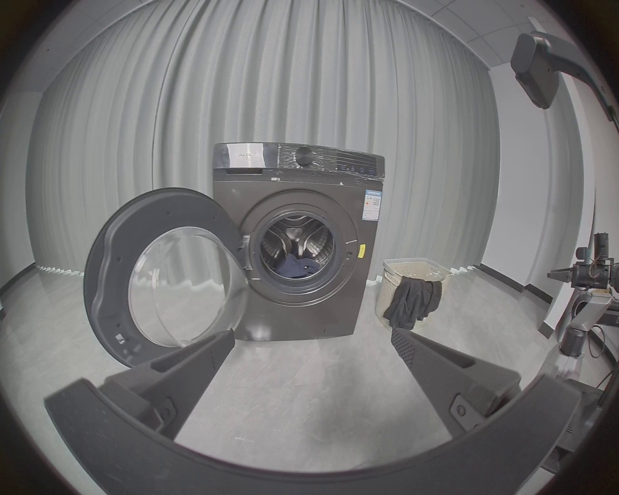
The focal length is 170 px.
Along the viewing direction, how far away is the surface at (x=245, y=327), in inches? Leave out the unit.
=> 27.2
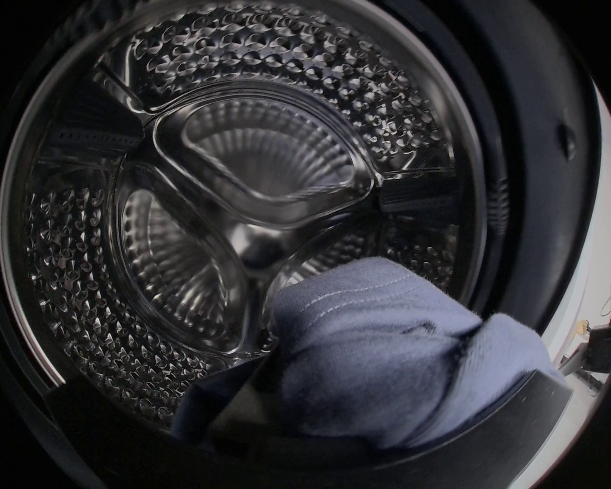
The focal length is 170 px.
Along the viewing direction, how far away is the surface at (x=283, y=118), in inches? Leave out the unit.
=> 8.5
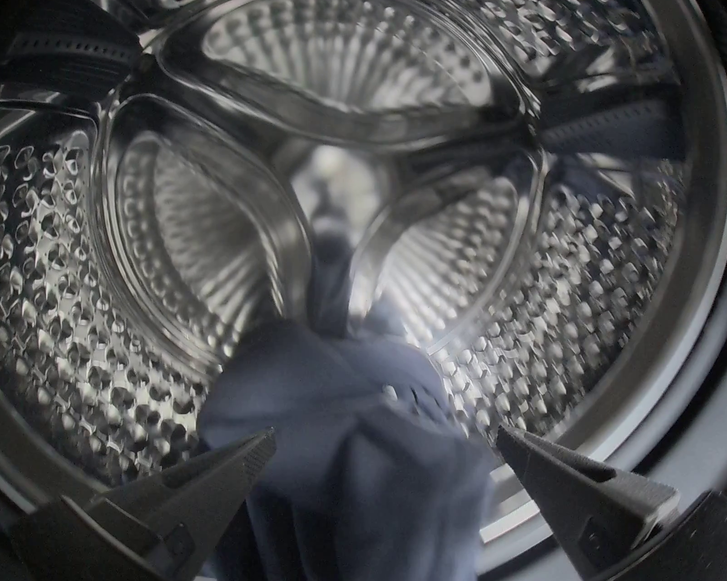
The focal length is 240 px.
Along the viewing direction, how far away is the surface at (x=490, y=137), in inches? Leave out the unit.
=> 8.0
